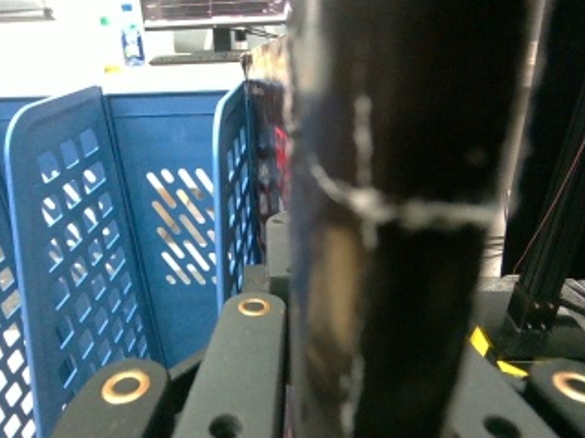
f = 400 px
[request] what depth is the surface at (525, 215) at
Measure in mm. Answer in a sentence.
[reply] Relative to the camera, the surface at (525, 215) sits at a depth of 1172 mm.
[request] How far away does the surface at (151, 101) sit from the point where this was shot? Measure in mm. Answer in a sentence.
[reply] Along the camera's viewing axis, the surface at (151, 101) is 218 mm out.
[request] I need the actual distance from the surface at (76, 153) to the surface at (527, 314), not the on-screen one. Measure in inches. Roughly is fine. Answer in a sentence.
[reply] A straight line from the surface at (76, 153) to the surface at (527, 314) would be 53 in long.
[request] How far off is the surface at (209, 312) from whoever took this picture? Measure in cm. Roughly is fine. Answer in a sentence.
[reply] The surface at (209, 312) has a depth from the camera of 29 cm.
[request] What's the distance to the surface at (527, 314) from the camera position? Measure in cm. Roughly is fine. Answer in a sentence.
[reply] From the lens, the surface at (527, 314) is about 122 cm away.
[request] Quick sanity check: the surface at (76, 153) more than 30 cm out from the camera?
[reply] no
